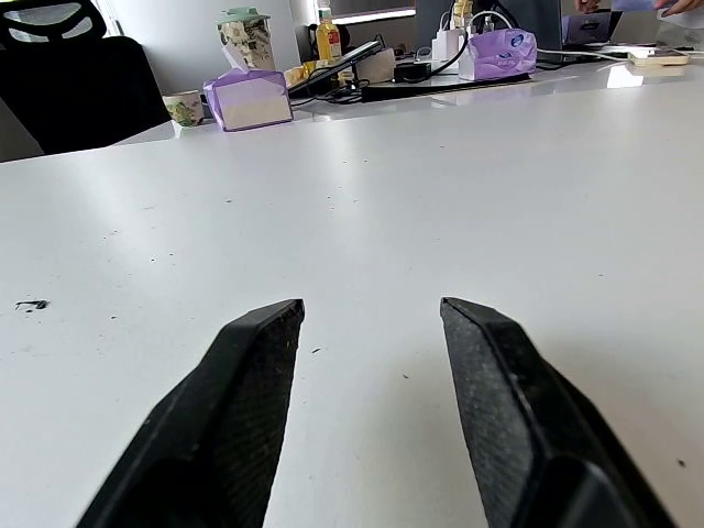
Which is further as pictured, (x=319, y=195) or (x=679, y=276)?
(x=319, y=195)

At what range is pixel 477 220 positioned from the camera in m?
0.203

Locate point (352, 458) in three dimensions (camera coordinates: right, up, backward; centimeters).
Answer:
(-0.2, -4.9, -9.4)

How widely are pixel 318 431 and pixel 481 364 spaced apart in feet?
0.183

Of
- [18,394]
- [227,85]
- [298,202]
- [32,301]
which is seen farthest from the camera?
[227,85]

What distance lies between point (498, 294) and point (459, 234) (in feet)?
0.186

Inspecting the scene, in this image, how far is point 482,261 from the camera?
0.554ft

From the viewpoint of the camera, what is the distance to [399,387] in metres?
0.110

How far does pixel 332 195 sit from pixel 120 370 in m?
0.186

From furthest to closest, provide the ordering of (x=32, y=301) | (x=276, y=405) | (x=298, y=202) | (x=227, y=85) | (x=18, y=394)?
1. (x=227, y=85)
2. (x=298, y=202)
3. (x=32, y=301)
4. (x=18, y=394)
5. (x=276, y=405)

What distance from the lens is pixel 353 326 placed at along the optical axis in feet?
0.461

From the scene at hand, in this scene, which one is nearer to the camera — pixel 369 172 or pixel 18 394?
pixel 18 394

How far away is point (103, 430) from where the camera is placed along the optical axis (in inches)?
4.48

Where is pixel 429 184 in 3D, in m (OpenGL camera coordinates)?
(0.054, 0.079, -0.261)

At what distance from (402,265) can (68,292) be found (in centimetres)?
18.9

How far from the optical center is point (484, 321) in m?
0.073

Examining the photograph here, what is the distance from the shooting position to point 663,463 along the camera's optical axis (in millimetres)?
85

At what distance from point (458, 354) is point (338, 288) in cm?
8.7

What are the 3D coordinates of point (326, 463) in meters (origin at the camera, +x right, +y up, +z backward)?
(-0.010, -0.050, -0.093)

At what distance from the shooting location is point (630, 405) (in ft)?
0.325

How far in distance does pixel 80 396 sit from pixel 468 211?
0.216m

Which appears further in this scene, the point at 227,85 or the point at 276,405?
the point at 227,85

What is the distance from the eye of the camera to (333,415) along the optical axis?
0.105m
